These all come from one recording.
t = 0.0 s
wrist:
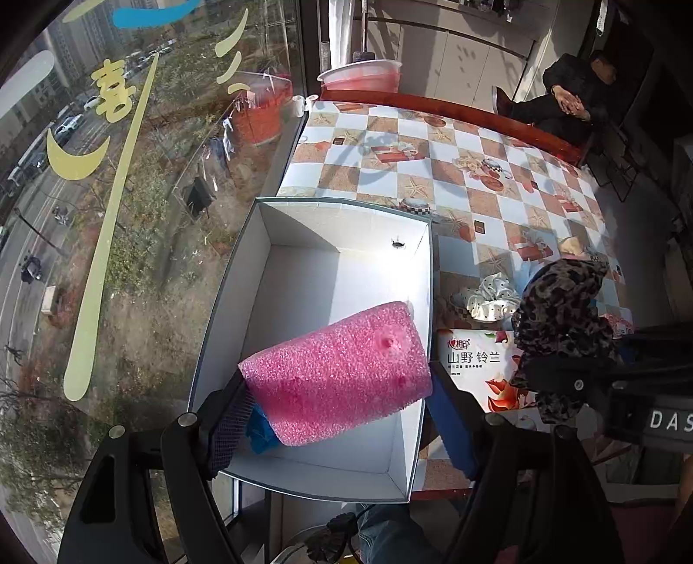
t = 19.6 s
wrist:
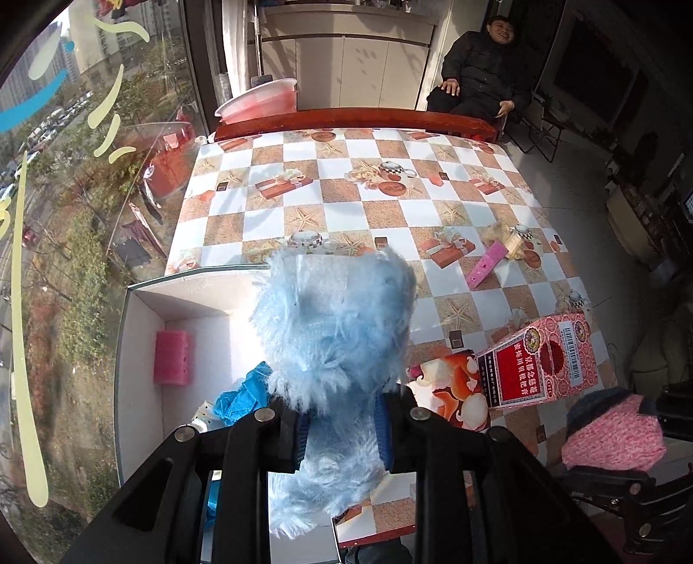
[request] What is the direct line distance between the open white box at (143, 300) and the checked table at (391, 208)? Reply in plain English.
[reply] Best guess: 0.395 m.
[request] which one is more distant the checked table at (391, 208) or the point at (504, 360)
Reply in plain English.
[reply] The checked table at (391, 208) is further.
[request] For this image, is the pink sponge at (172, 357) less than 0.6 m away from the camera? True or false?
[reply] true
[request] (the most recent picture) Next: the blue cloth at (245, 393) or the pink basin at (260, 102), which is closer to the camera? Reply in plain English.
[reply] Should be the blue cloth.
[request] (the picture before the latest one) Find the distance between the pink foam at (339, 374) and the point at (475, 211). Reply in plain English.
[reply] Best guess: 0.422 m.
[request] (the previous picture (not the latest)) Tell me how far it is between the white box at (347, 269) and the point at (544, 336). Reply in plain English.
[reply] 0.273 m or so.
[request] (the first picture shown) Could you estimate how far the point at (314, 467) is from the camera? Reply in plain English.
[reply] The point at (314, 467) sits about 0.240 m away.
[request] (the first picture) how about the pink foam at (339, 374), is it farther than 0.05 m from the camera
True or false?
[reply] true
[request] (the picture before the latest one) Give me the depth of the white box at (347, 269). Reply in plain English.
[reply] The white box at (347, 269) sits about 0.357 m away.
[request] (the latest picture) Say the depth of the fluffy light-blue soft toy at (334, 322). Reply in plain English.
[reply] The depth is 0.081 m.
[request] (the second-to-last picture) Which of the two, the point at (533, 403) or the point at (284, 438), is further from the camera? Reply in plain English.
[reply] The point at (533, 403), I'd say.
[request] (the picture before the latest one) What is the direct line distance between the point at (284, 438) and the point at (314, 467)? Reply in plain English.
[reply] Straight line: 0.200 m.
